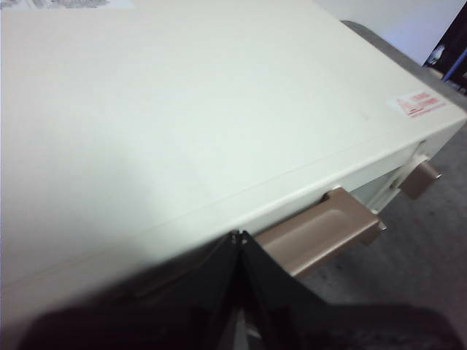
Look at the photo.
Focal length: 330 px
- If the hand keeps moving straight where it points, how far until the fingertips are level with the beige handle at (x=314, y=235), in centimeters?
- Approximately 2.8 centimeters.
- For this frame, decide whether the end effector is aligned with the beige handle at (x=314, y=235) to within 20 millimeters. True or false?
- false
